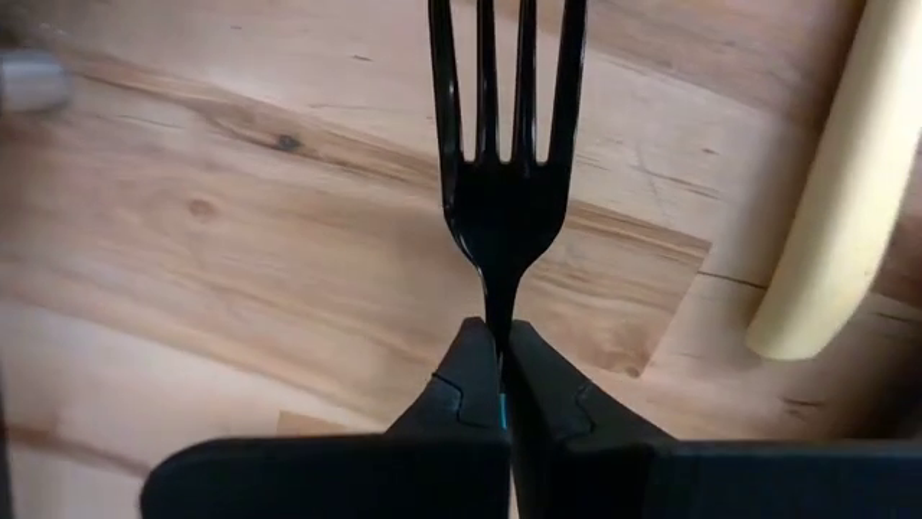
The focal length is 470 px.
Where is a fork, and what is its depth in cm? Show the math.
Location: (504, 196)
Edges: (441, 178), (569, 178)
Apparent size = 569 - 441 = 128 px
Physical size ≈ 2.5 cm
Distance from the camera = focal length · physical size / apparent size = 470 · 2.5 / 128 = 9.2 cm
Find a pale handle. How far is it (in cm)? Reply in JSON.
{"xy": [862, 163], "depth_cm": 9.6}
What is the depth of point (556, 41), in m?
0.10
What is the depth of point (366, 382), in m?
0.14
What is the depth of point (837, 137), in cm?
9.7
